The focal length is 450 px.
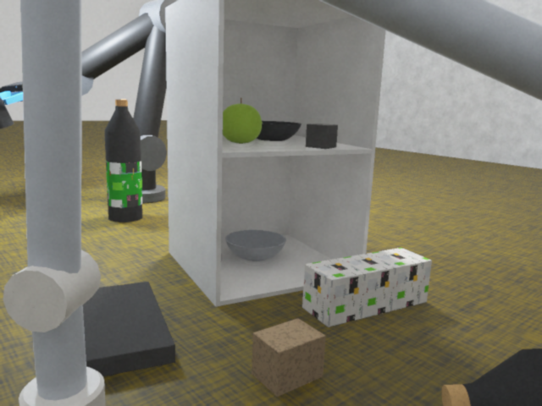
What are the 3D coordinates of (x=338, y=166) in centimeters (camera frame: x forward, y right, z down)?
(90.0, 13.3, -7.3)

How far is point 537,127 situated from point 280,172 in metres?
2.081

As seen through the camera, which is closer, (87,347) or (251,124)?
(87,347)

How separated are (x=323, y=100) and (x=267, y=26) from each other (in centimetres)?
20.3

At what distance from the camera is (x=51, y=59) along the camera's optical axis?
37.2 centimetres

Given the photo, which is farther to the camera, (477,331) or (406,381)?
(477,331)

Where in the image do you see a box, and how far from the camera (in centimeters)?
[125,330], 59.8 centimeters

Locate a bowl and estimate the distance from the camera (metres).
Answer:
(278, 130), 0.854 metres

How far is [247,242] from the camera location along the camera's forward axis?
982 millimetres

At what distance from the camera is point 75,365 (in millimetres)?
448

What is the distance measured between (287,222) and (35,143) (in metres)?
0.752

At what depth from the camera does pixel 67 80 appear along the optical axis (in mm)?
383

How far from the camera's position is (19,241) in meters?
1.004

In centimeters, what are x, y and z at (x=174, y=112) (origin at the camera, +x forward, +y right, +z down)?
(86.1, -18.4, -17.1)

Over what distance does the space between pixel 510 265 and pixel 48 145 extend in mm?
931

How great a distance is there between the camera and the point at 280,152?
0.724 metres

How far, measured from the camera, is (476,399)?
0.404 metres

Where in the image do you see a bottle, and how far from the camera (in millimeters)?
[123,166], 1148 millimeters

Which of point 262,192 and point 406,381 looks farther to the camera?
point 262,192

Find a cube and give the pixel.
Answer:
(321,135)

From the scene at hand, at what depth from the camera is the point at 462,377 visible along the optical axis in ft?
1.857
